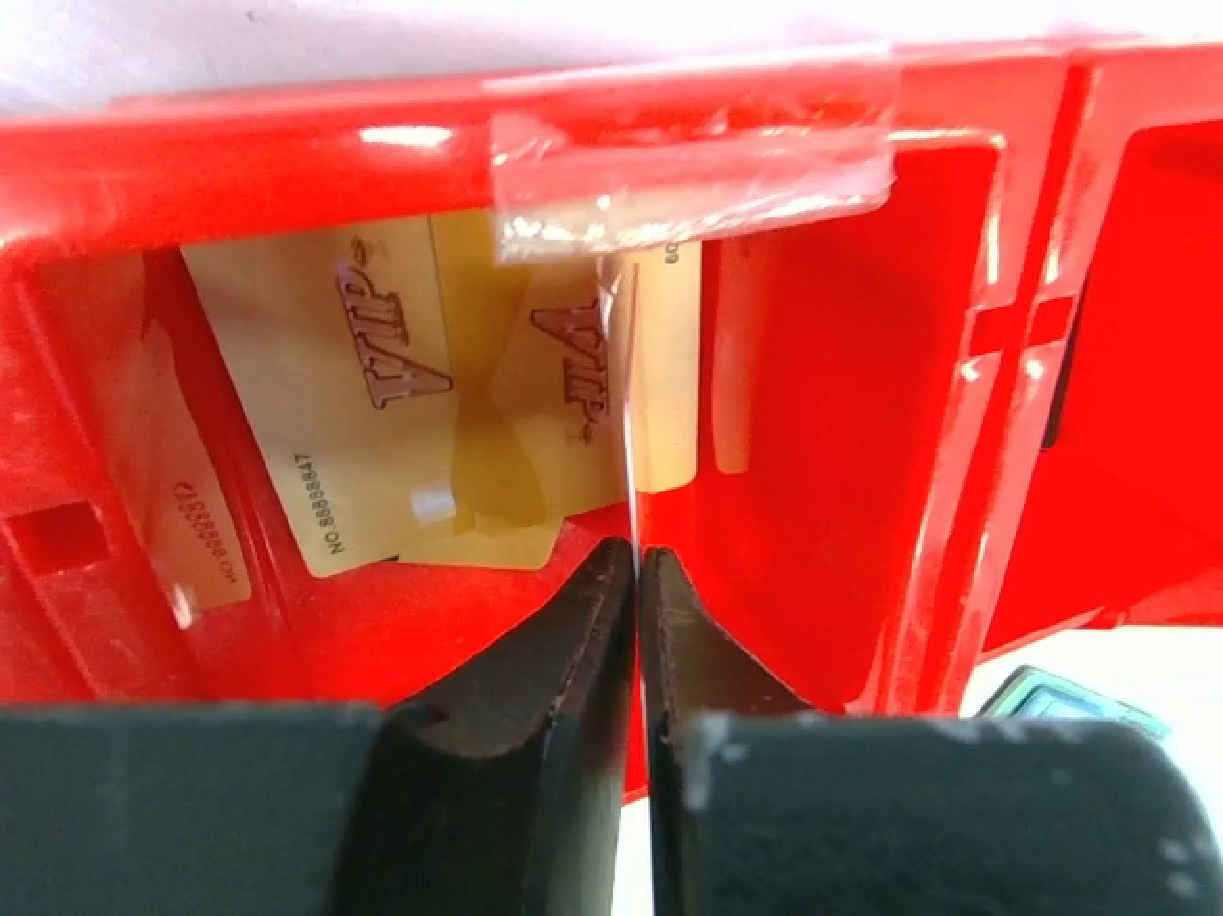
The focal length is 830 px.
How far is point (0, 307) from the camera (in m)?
0.06
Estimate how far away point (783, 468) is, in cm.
17.2
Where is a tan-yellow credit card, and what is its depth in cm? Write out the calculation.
Pixel: (424, 370)
Endpoints: (249, 421), (618, 373)
Apparent span = sqrt((618 - 249)^2 + (421 - 373)^2) = 372 px
True span ≈ 7.2 cm
Distance from the camera = focal length * true span / apparent span = 830 * 7.2 / 372 = 16.1 cm
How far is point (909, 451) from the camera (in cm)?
12.9
